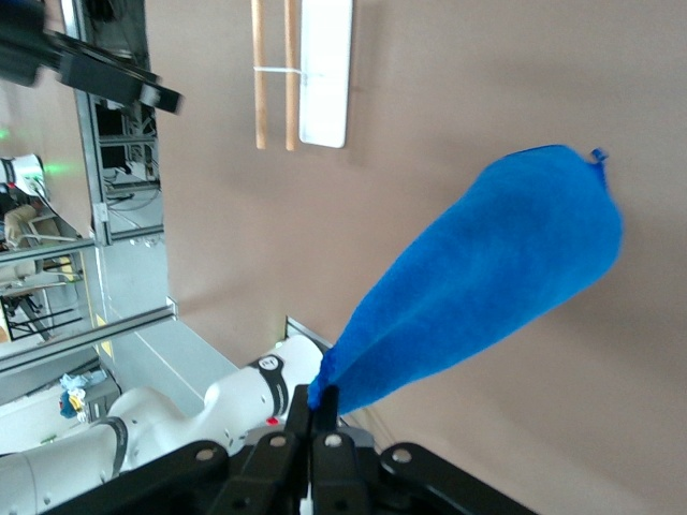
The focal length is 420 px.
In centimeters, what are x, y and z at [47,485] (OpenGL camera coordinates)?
(-35.4, -26.9, -48.9)

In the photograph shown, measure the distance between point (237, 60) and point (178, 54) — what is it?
0.25 meters

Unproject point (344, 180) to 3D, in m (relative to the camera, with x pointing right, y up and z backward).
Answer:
(-0.004, 0.142, -0.755)

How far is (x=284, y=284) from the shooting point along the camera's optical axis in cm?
94.5

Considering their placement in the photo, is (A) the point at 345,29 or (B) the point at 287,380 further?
(B) the point at 287,380

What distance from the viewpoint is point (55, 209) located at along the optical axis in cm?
213.1

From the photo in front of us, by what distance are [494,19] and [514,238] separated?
42.0cm

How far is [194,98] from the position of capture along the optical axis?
3.354ft

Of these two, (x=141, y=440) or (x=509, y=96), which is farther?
(x=141, y=440)

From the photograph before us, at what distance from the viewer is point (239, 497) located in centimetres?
8.8

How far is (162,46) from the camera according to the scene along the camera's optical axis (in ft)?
3.50

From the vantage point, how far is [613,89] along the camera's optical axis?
0.46 metres

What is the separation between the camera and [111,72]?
403mm

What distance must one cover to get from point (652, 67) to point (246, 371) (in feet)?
2.50

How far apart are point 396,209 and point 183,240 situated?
2.597ft

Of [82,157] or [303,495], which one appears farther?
[82,157]

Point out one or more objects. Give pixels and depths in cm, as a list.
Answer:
- towel (483, 283): 21.2 cm

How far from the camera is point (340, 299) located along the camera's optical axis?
83.4cm
